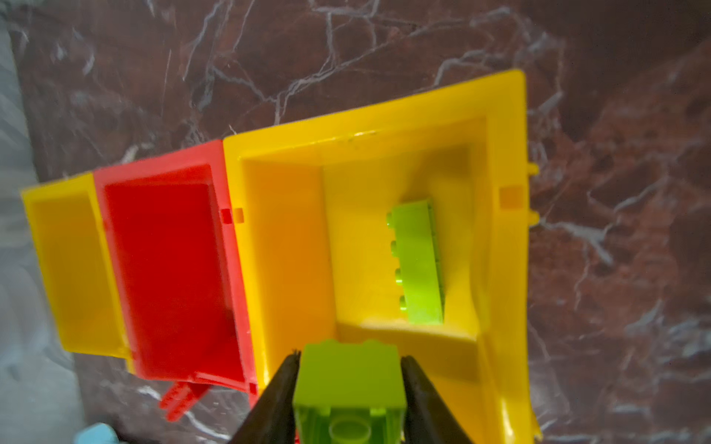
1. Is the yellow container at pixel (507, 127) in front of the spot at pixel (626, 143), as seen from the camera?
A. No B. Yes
B
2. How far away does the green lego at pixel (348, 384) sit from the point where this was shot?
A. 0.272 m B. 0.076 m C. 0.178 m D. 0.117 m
B
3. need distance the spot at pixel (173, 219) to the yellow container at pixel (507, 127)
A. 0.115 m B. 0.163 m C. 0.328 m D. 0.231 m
D
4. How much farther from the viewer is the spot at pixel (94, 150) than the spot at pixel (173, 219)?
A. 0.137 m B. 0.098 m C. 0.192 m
B
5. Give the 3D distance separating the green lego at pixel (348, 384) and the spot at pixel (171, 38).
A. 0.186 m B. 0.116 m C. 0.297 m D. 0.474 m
C
